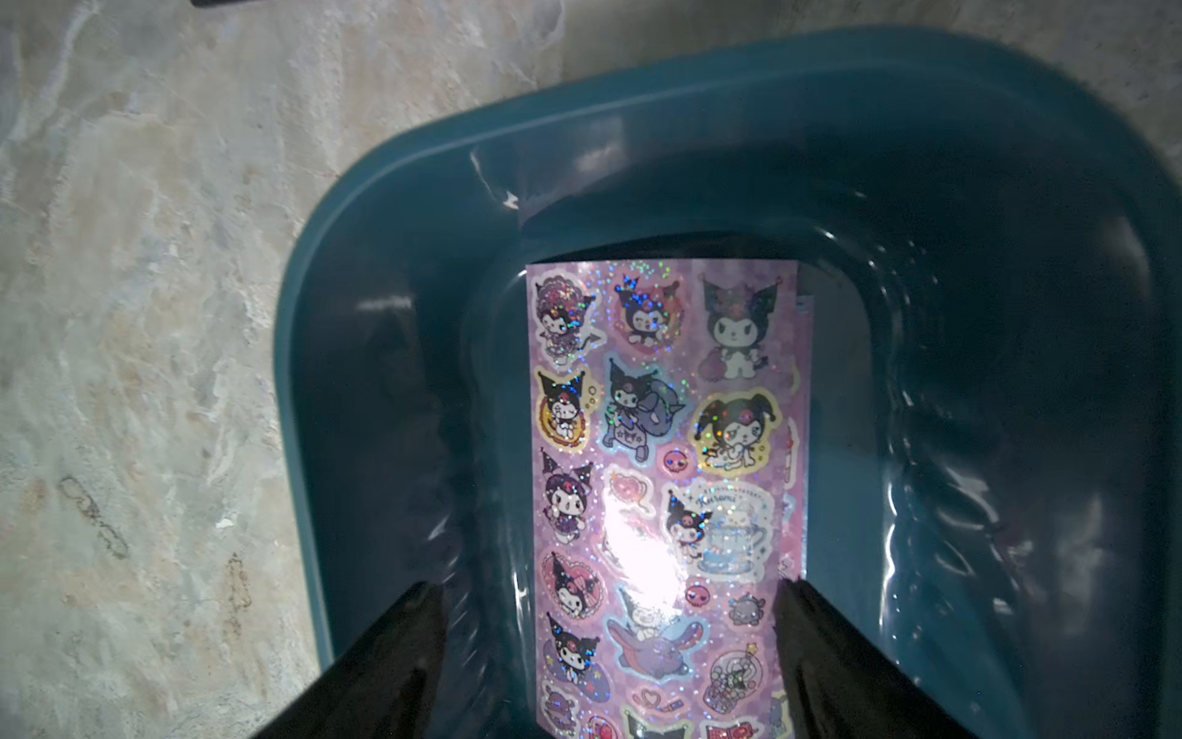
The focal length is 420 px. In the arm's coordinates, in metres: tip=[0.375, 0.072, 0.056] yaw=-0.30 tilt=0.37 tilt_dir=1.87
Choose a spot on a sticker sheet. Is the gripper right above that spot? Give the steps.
Sticker sheet: at (671, 350)
Spot straight below the gripper: (631, 510)
Error right in the image ≈ 0.011 m
Error up in the image ≈ 0.049 m
Image right, in the arm's axes = (cos(yaw), sin(yaw)) = (cos(-0.30), sin(-0.30)) = (0.955, -0.296)
Image up, in the arm's axes = (-sin(yaw), cos(yaw)) = (0.296, 0.955)
Move = error right * image right + error up * image up = 0.011 * (0.955, -0.296) + 0.049 * (0.296, 0.955) = (0.025, 0.044) m
New position = tip + move = (0.375, 0.072) + (0.025, 0.044) = (0.400, 0.116) m
Length of the move = sqrt(0.025^2 + 0.044^2) = 0.051 m
Lined up (within 0.02 m)? 0.051 >= 0.02, so no
